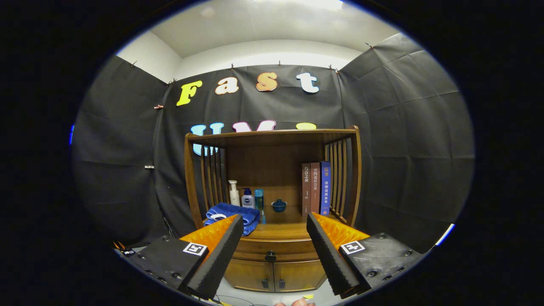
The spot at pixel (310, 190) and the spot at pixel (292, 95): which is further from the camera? The spot at pixel (292, 95)
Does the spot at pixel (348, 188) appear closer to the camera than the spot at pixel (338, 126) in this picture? Yes
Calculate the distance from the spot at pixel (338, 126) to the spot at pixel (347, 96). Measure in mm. 384 mm
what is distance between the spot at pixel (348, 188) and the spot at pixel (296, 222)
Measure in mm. 622 mm
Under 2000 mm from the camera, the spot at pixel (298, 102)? Yes
